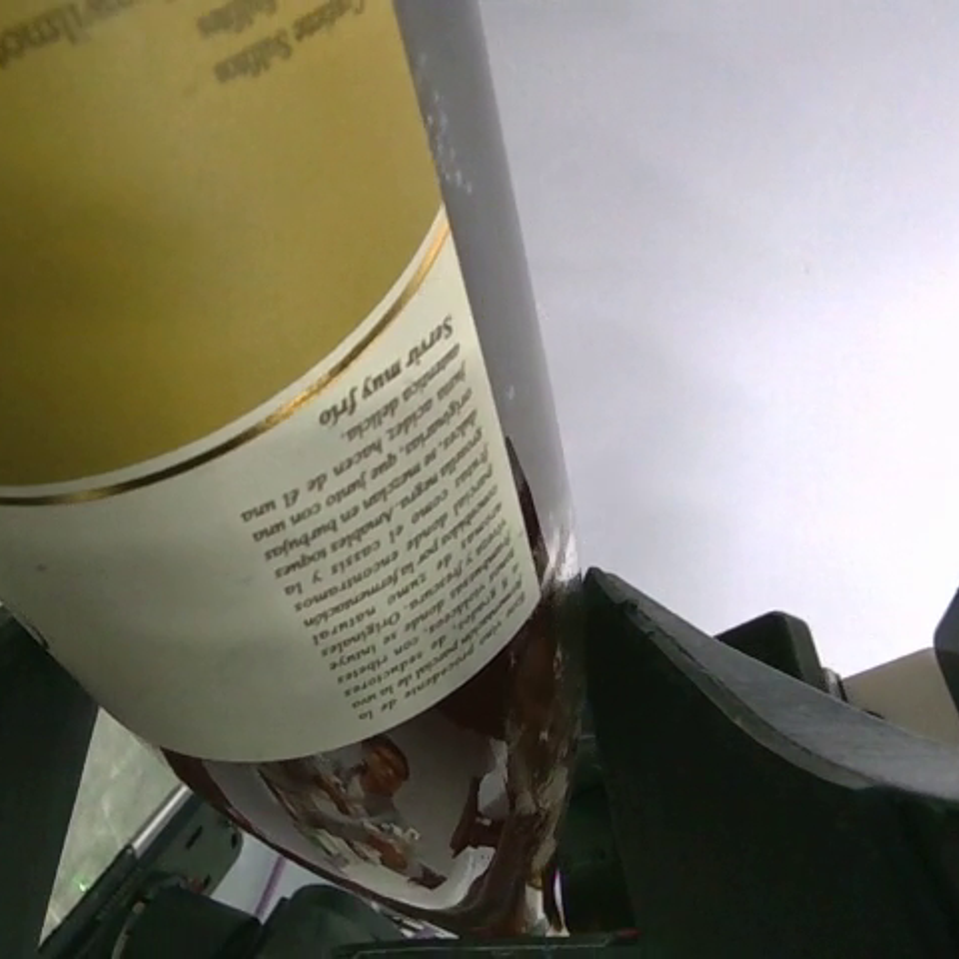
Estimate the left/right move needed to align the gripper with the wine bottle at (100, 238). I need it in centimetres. left: 1.3 centimetres
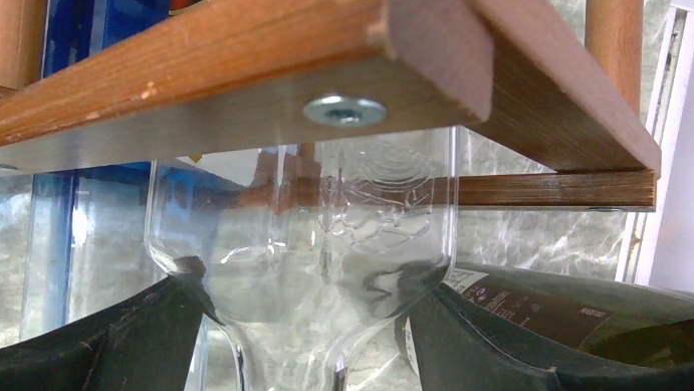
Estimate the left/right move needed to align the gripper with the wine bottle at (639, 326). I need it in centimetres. right: 7.9 centimetres
